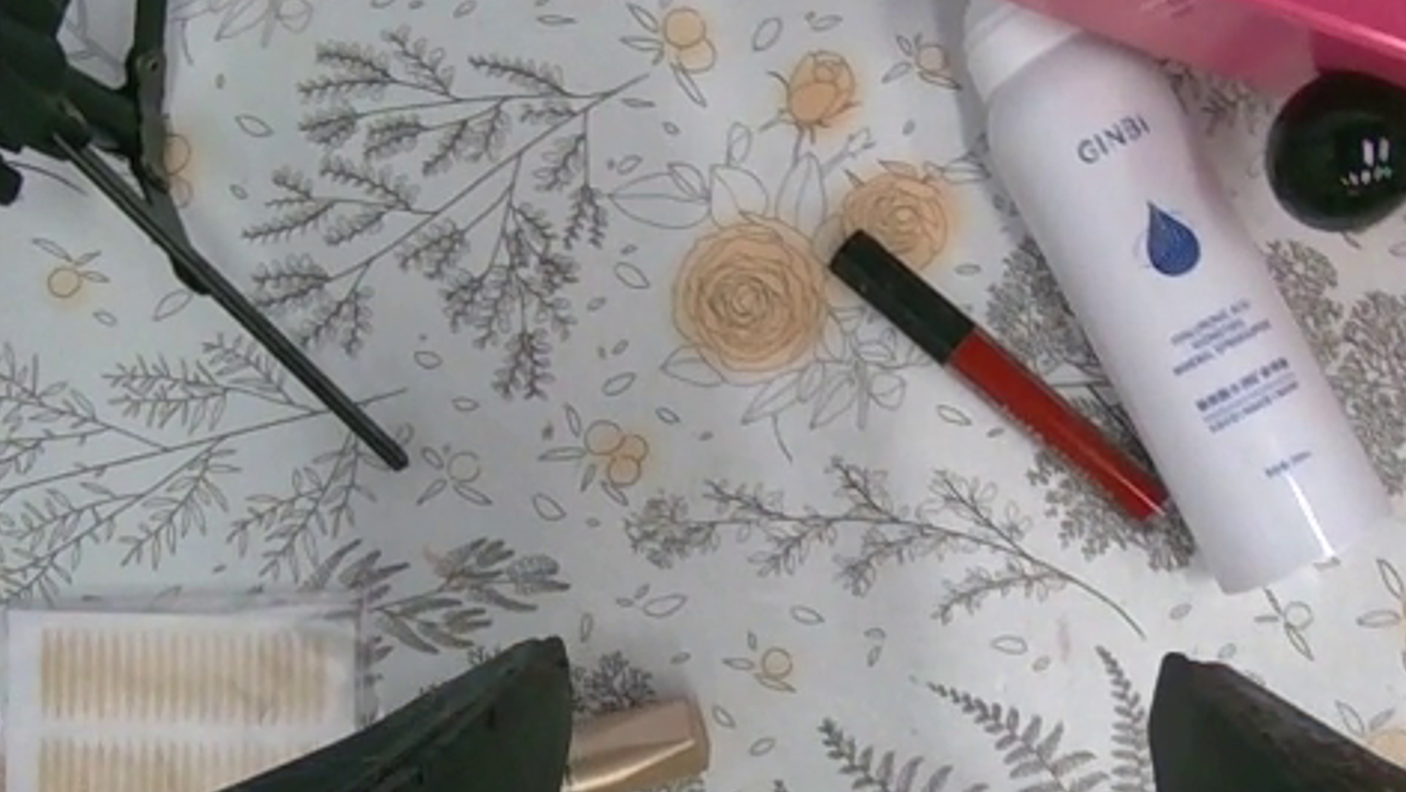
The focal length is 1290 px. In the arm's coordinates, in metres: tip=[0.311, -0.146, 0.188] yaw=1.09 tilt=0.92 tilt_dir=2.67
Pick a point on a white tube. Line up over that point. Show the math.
White tube: at (1175, 299)
Spot straight below the gripper: (867, 635)
Gap right in the picture ≈ 0.068 m
Gap up in the picture ≈ 0.075 m
Picture right, in the arm's axes = (cos(yaw), sin(yaw)) = (cos(1.09), sin(1.09)) = (0.462, 0.887)
Picture up, in the arm's axes = (-sin(yaw), cos(yaw)) = (-0.887, 0.462)
Move = gap right × picture right + gap up × picture up = 0.068 × (0.462, 0.887) + 0.075 × (-0.887, 0.462) = (-0.035, 0.095) m
New position = tip + move = (0.311, -0.146) + (-0.035, 0.095) = (0.276, -0.051) m
Length of the move = √((-0.035)² + 0.095²) = 0.101 m
Lined up before moving (within 0.02 m)? 0.101 ≥ 0.02, so no
